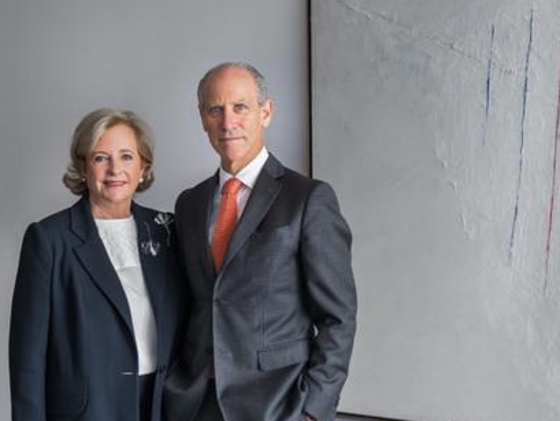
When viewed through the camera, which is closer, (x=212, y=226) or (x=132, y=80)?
(x=212, y=226)

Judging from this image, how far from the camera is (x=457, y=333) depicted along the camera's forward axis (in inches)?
97.0

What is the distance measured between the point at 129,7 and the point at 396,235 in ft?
3.95

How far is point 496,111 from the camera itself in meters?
2.39

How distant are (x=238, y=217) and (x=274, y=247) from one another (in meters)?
0.14

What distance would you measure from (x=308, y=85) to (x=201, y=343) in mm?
902

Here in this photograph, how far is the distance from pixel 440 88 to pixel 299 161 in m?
0.49

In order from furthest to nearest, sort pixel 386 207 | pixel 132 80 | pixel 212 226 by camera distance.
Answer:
1. pixel 132 80
2. pixel 386 207
3. pixel 212 226

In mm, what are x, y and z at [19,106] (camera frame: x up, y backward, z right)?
(366, -3349, -913)

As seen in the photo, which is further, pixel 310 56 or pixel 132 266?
pixel 310 56

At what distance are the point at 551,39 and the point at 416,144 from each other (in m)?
0.45

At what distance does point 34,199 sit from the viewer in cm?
331

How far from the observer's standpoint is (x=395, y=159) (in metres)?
2.55

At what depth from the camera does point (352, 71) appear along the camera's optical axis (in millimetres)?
2604

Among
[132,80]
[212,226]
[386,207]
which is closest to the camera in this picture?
[212,226]

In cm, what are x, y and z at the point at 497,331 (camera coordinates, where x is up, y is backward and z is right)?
(-31, -241, 56)

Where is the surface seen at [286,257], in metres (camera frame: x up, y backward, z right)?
(-0.10, -2.05, 0.02)

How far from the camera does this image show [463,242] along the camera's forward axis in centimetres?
245

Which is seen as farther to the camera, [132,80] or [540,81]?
[132,80]

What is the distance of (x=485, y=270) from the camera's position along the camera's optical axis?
2421 millimetres

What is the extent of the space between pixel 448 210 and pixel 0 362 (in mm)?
1829

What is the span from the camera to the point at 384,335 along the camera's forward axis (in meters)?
2.58

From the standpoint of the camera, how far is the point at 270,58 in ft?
9.13
